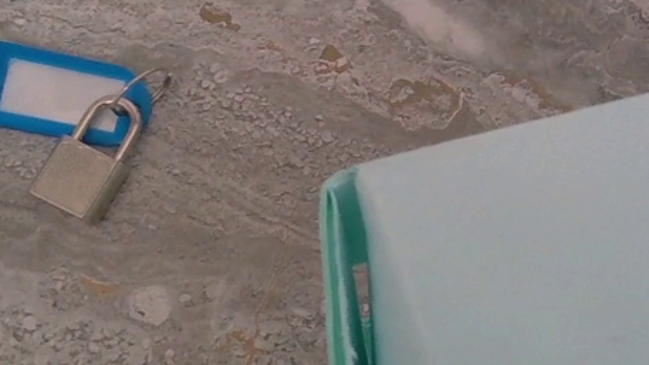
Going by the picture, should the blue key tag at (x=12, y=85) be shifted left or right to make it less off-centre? Right
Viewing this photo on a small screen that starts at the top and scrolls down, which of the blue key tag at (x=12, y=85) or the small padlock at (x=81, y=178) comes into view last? The small padlock
